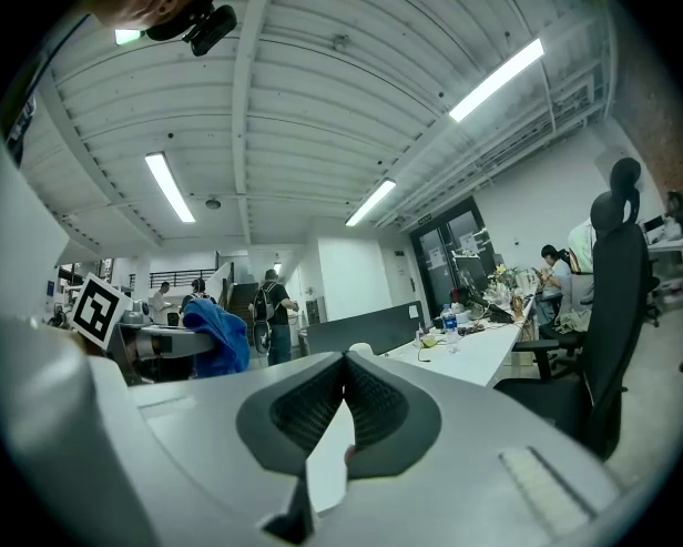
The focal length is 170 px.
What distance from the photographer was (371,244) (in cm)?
361.9

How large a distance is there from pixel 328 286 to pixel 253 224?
198.8 cm

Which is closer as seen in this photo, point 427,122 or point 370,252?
point 427,122

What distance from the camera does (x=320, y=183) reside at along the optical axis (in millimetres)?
2405

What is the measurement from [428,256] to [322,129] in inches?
143.15

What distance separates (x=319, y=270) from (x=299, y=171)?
5.490 feet

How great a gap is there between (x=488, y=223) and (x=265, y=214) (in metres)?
4.292

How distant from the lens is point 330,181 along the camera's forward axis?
93.81 inches

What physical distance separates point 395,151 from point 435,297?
335.8 centimetres

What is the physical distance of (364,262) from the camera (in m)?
3.389

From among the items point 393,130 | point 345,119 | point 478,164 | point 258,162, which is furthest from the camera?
point 478,164

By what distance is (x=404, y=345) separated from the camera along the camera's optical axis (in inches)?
38.03

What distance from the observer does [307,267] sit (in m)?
3.716

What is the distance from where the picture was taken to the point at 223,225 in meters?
2.914

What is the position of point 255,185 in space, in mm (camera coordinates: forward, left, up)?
(2155, 1276, 1283)

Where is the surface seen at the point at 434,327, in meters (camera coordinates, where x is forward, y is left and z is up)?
(1.101, -0.675, -0.402)

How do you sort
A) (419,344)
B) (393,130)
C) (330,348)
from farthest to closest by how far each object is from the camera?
(393,130)
(419,344)
(330,348)

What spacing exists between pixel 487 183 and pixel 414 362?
3.687 meters

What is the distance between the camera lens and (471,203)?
110.00 inches

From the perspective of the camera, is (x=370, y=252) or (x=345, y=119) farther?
(x=370, y=252)

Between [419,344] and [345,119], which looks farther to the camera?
[345,119]

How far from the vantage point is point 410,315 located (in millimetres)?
1041

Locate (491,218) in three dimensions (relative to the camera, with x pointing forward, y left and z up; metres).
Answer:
(2.458, -2.885, 1.056)
